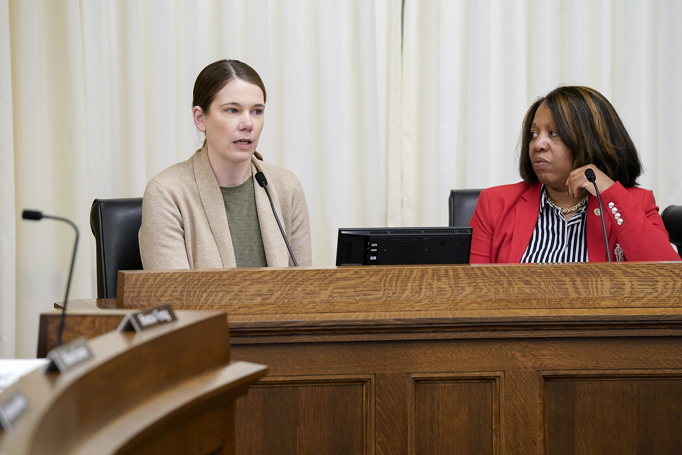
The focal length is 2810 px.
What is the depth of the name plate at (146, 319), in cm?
404.3
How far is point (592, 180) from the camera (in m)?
6.197
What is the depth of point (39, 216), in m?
4.499
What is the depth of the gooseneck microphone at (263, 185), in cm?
622.1
